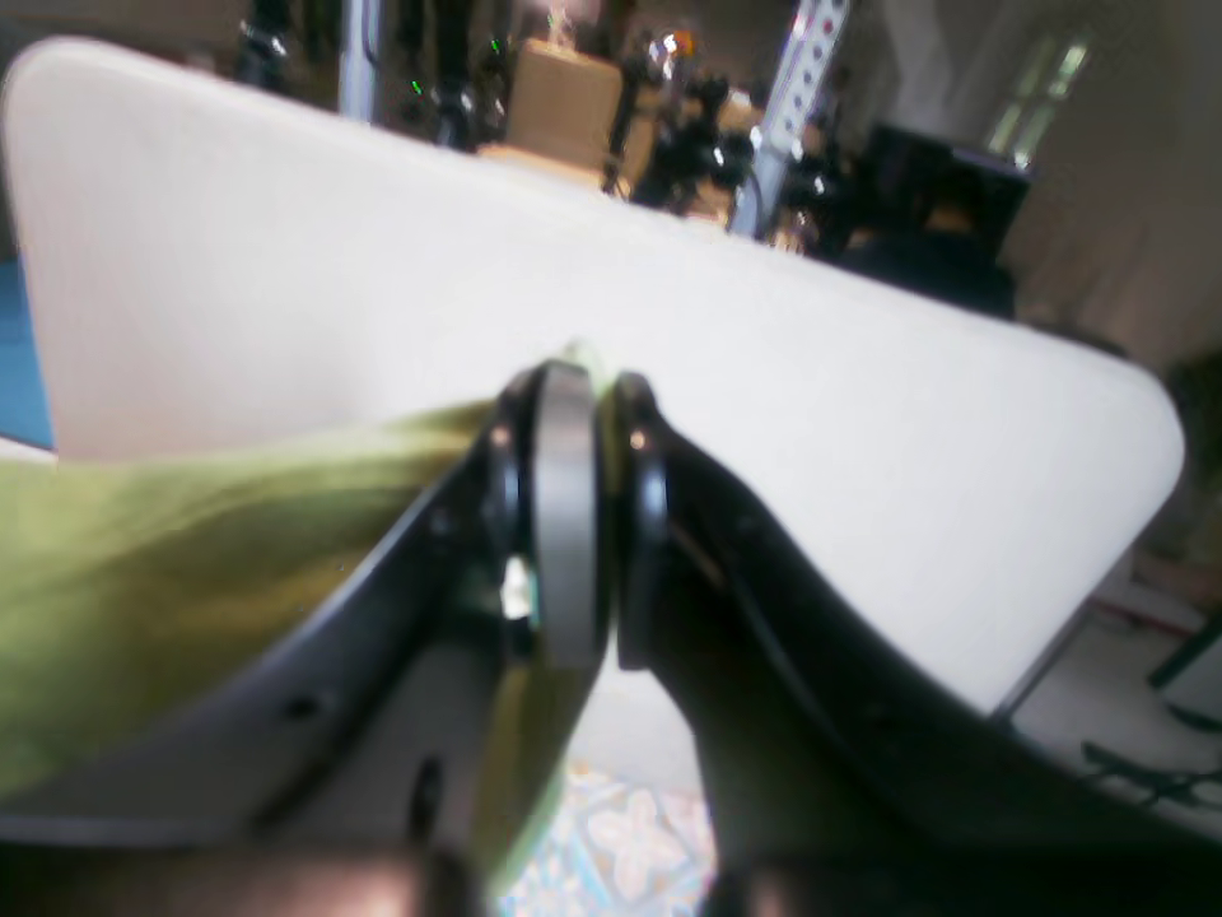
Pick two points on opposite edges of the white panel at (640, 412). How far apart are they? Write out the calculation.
Actual size ≈ 70.9 cm
Endpoints: (17, 229), (1122, 554)
Apparent size = √((1122 − 17)² + (554 − 229)²) = 1152 px
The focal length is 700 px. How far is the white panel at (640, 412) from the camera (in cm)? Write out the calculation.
Distance = focal length × actual size / apparent size = 700 × 70.9 / 1152 = 43.1 cm
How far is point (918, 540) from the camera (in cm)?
44.4
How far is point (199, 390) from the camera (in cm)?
47.6
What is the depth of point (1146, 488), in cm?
39.2
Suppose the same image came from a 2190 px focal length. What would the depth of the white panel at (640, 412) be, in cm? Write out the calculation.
Distance = focal length × actual size / apparent size = 2190 × 70.9 / 1152 = 134.8 cm
